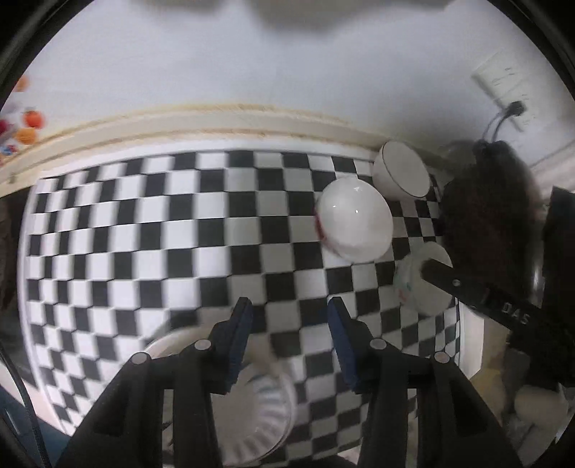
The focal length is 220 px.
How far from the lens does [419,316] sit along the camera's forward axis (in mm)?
328

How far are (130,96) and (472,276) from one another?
2.047 ft

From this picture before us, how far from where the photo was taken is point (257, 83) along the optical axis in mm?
234

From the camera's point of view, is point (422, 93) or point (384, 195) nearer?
point (422, 93)

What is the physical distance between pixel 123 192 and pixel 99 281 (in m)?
0.132

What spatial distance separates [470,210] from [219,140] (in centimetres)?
43.9

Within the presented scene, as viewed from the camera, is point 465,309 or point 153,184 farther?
point 465,309

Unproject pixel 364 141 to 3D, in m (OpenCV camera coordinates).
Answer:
(0.144, -0.188, 0.357)

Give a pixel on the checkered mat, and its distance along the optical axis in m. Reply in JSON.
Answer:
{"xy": [151, 230], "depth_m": 0.253}

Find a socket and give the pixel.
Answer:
(501, 91)

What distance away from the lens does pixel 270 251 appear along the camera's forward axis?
28.8 cm

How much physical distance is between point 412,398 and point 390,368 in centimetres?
38.4

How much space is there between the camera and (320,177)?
1.089 ft

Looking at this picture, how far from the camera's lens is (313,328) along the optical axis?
0.280 m

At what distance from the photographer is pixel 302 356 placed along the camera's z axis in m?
0.269

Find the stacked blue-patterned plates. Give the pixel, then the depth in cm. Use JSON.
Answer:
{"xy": [252, 406], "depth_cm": 21.4}

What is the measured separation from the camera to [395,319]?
314 mm

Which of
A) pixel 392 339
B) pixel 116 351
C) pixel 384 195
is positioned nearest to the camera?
pixel 116 351

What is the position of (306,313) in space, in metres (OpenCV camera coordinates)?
(0.026, 0.093, 0.282)

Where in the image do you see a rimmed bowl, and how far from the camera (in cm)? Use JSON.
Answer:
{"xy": [403, 175], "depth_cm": 33.0}

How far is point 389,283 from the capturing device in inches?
12.84
